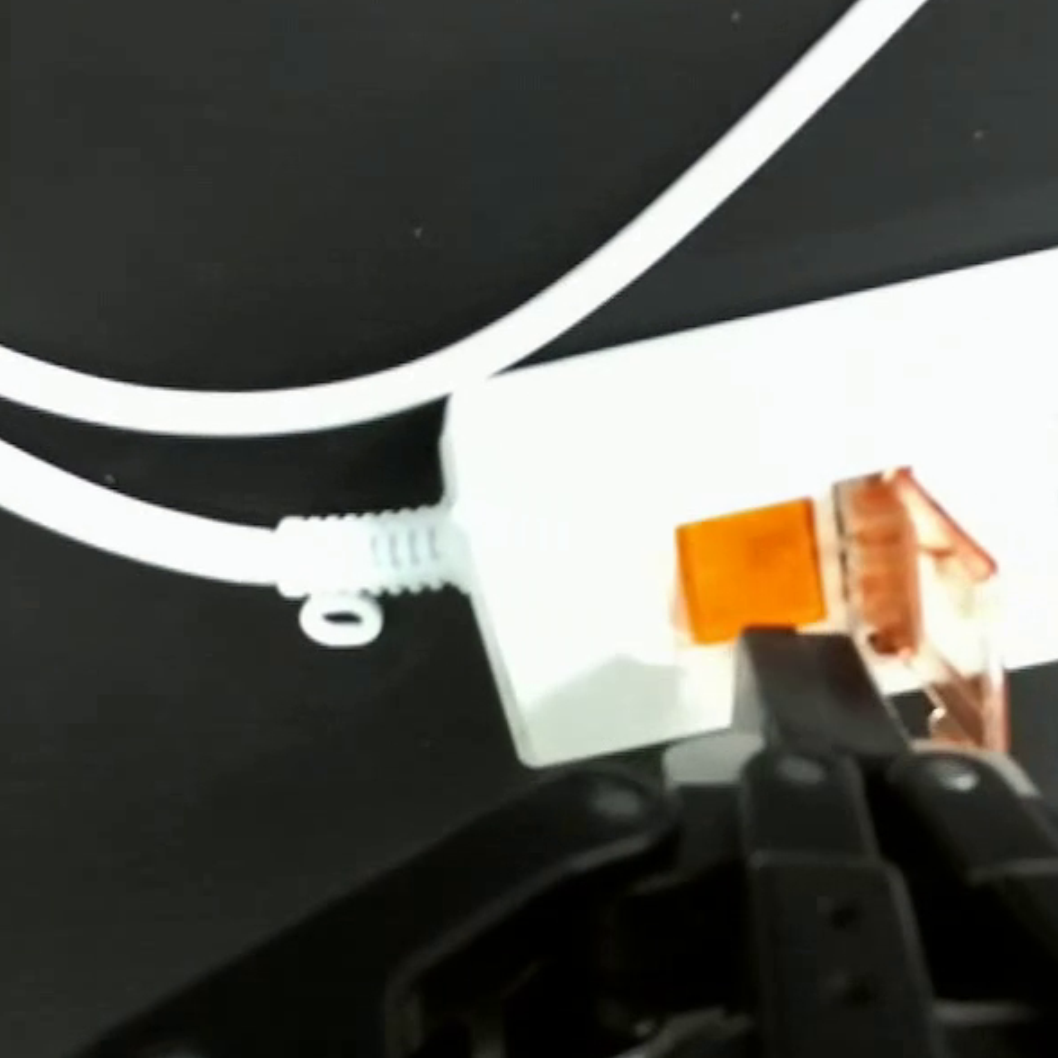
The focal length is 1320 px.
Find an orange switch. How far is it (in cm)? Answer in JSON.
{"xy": [753, 549], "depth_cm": 18.4}
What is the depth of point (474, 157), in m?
0.188
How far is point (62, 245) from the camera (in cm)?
19.0
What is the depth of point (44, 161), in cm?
18.3
